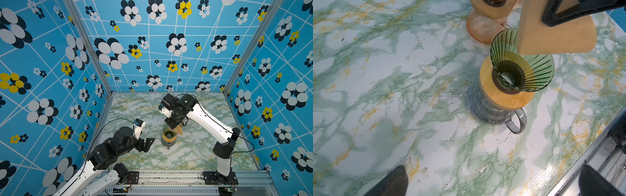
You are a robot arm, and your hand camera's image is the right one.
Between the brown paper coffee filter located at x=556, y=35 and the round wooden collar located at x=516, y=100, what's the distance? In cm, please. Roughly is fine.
11 cm.
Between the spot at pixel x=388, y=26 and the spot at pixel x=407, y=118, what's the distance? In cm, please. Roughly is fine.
21 cm.
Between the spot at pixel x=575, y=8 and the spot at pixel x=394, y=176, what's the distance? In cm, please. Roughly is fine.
19 cm.
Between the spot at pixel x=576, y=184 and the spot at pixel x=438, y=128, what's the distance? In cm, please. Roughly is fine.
29 cm.
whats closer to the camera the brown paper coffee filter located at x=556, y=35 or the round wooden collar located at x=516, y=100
The brown paper coffee filter.
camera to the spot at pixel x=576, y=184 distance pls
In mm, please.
356 mm.
